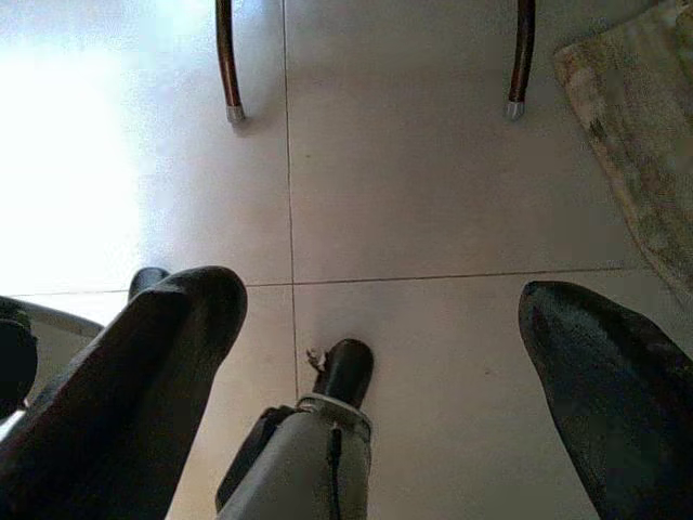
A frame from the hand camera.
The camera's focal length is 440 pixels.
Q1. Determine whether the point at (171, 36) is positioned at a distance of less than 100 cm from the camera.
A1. Yes

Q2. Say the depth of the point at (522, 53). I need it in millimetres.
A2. 607 mm

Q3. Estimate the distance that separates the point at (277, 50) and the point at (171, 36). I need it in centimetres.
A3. 16.7 cm

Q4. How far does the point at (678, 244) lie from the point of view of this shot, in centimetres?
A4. 59.0 cm

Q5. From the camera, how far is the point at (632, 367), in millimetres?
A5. 66 mm

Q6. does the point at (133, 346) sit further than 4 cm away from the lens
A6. Yes

